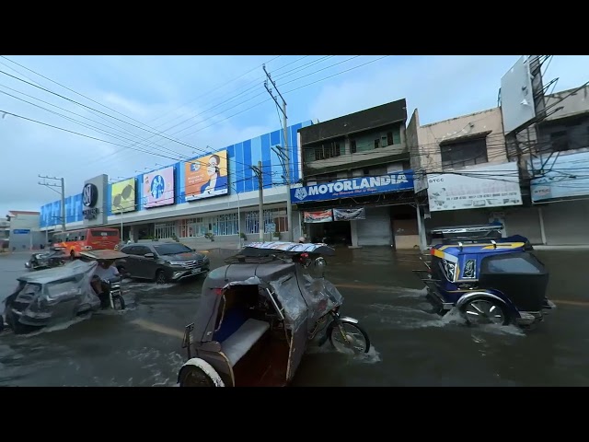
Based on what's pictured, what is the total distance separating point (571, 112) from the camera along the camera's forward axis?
533 inches

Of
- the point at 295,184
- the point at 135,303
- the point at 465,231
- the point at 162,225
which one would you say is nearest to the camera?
the point at 465,231

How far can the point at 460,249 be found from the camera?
16.6 ft

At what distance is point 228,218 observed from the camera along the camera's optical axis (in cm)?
2847

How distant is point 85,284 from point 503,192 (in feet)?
60.6

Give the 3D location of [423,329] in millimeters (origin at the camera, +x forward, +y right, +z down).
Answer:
(4957, 2470, 2066)

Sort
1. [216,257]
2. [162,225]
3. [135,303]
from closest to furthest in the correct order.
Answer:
1. [135,303]
2. [216,257]
3. [162,225]

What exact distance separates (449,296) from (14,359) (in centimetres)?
804

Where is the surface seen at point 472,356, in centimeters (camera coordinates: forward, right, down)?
(384, 263, 201)

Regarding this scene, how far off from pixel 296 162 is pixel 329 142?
11.0 ft

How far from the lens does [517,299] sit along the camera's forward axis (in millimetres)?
4543

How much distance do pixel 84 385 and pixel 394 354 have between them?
4516 millimetres

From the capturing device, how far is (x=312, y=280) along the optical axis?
14.6 feet

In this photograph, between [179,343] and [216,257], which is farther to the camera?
[216,257]

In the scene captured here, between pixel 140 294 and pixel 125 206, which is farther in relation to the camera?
pixel 125 206

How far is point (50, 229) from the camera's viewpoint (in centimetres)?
5366

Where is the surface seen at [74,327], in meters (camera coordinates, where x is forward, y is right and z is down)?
(5.94, -5.04, 2.43)

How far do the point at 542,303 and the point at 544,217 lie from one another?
14.7 metres

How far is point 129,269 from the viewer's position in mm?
10648

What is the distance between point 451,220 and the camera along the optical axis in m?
17.5

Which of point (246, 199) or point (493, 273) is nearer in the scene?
point (493, 273)

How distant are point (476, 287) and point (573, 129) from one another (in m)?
15.7

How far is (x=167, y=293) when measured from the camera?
28.2 feet
